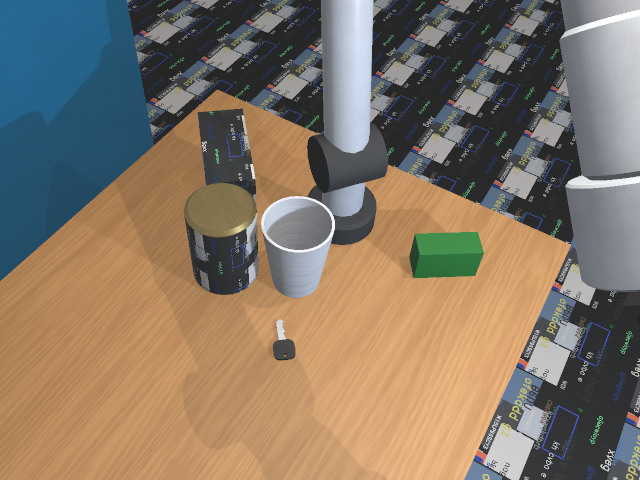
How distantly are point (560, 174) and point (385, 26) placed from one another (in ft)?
2.53

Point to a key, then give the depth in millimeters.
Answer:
[283, 344], 716 millimeters

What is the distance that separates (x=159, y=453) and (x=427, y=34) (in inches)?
71.26

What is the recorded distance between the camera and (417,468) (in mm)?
642

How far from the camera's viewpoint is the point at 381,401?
26.92 inches

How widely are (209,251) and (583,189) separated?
42.8 cm

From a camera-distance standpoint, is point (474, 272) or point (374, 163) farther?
point (474, 272)

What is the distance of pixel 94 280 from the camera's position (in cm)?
75.9

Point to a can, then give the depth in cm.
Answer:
(222, 237), 67.3 cm

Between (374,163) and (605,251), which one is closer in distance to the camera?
(605,251)

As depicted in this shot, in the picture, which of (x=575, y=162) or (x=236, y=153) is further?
(x=575, y=162)

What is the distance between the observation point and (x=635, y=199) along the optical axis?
1.071ft

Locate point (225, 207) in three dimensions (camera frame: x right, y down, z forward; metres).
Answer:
(-0.097, -0.033, 0.691)

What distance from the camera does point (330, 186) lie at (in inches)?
28.66

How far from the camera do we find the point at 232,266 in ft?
2.34

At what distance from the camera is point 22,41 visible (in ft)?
2.76

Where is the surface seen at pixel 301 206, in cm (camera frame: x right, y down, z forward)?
(-2.0, -3.6, 73.0)

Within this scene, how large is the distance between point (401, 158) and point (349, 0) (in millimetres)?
1190

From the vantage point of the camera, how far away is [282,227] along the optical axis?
2.443 ft
